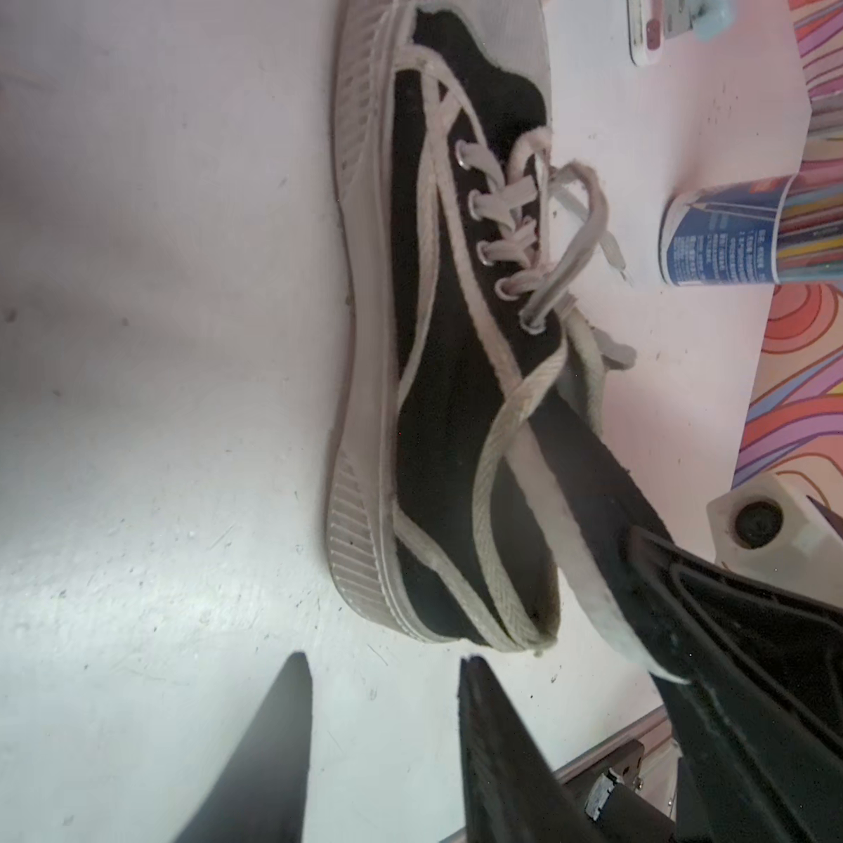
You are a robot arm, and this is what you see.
[request] If the image is read out row by row starting from the top, is the white shoelace @ [540, 279] reached after the shoe @ [451, 516]?
[reply] no
[request] Viewed upside down, would the white shoelace @ [540, 279] look lower in the photo than the shoe @ [451, 516]?
[reply] yes
[request] Answer false or true: in the wrist camera view, the gripper is to the left of the white shoelace @ [540, 279].
[reply] true
